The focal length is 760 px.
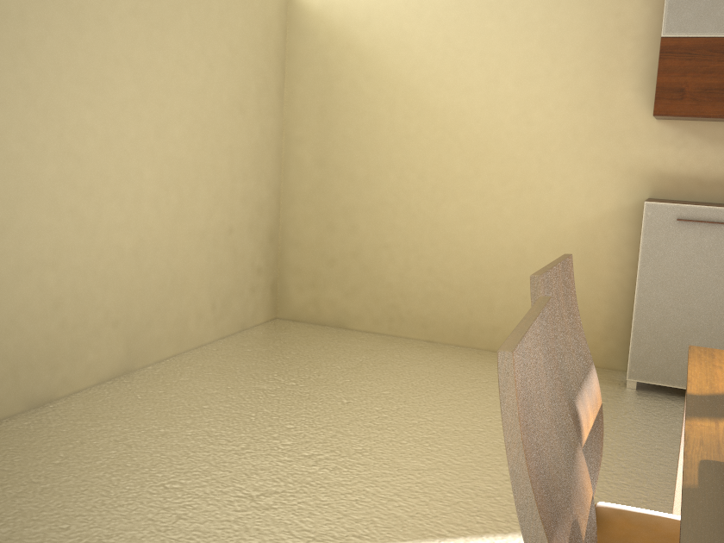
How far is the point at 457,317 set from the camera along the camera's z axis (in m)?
4.79

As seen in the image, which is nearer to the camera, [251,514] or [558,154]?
[251,514]

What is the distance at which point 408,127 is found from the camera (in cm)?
476

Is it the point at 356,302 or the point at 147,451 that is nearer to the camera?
the point at 147,451

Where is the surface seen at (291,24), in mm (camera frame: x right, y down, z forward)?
(-461, -1621, 4993)

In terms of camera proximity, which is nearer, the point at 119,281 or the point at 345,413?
the point at 345,413

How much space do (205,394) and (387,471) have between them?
1.17 m

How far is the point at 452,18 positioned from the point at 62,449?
3.19 m

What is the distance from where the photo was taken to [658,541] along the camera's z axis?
4.93 ft

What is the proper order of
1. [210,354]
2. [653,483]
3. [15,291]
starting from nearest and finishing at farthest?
1. [653,483]
2. [15,291]
3. [210,354]

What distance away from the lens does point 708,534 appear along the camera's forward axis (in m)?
0.91

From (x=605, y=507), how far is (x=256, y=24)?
3.81 m

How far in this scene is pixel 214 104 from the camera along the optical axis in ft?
14.3

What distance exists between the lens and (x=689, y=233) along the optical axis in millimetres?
3866

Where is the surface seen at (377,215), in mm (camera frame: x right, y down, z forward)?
(98, -359, 4924)

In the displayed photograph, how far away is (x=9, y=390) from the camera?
3290 millimetres

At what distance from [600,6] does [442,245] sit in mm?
1660

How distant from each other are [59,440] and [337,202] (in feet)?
8.07

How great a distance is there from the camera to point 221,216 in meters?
4.57

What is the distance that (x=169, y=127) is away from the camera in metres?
4.04

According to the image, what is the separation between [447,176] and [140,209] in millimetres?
1856

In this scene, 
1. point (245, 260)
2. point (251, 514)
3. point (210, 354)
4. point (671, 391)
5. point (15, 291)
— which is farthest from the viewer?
point (245, 260)

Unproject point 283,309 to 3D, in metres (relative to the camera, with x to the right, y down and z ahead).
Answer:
(-0.54, 0.26, 5.30)
